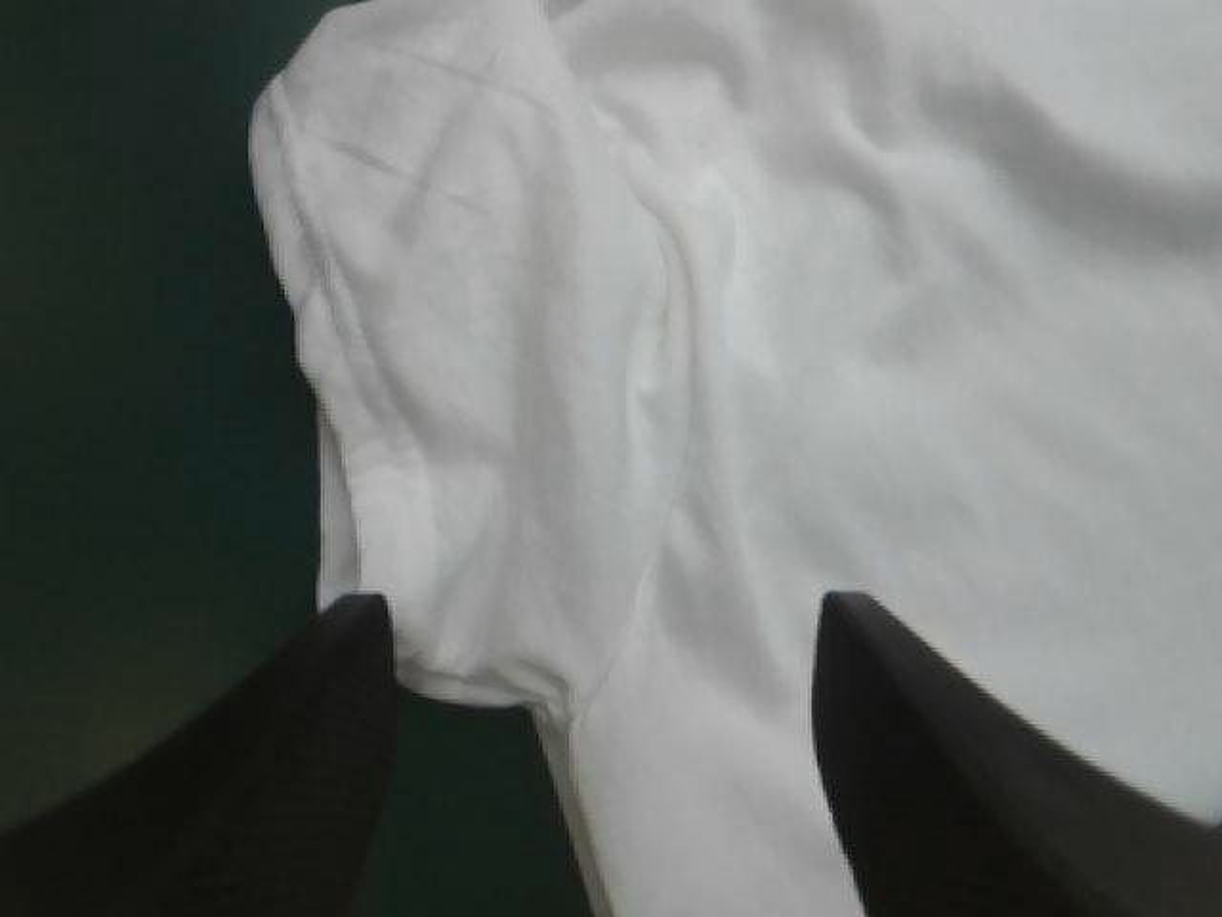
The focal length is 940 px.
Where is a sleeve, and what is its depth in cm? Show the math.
Pixel: (468, 249)
Opposite edges: (308, 379), (683, 319)
Apparent span = √((683 − 308)² + (379 − 319)²) = 380 px
Actual span ≈ 9.2 cm
Depth = focal length × actual span ÷ apparent span = 940 × 9.2 ÷ 380 = 22.8 cm
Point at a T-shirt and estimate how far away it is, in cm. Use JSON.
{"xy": [715, 314], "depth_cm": 24.1}
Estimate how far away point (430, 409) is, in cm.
22.4
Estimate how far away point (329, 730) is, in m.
0.094
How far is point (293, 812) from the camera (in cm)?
8.5
